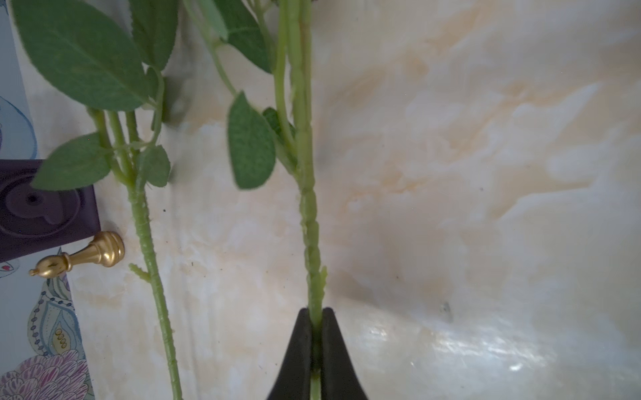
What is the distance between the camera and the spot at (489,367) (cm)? 8.6 centimetres from the camera.
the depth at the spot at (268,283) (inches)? I'd estimate 4.7 inches.
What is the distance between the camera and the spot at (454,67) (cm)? 7.6 centimetres, roughly.
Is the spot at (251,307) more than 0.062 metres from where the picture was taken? Yep
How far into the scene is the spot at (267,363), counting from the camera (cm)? Looks like 12.8 centimetres.
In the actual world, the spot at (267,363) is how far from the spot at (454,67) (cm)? Just about 16.0 centimetres.
